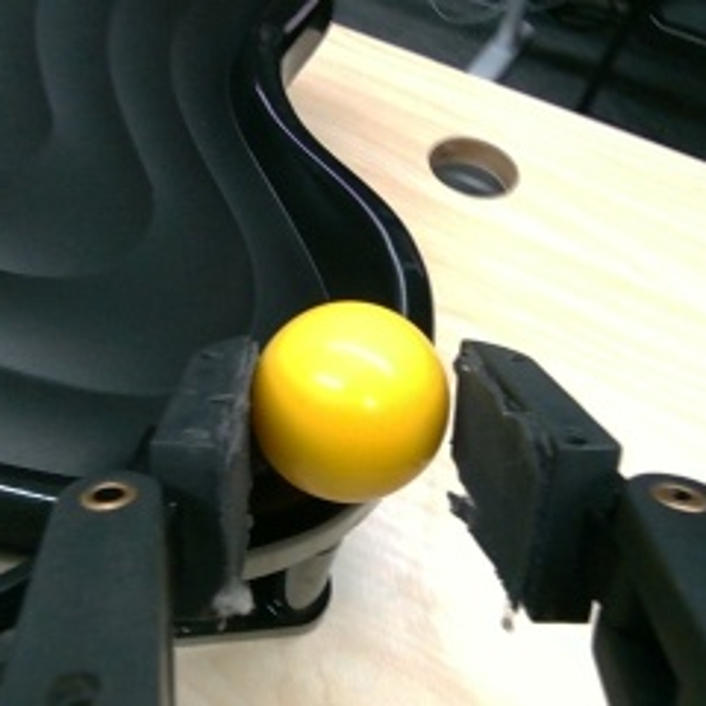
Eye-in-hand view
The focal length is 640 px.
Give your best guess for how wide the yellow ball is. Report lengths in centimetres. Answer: 3.1 cm
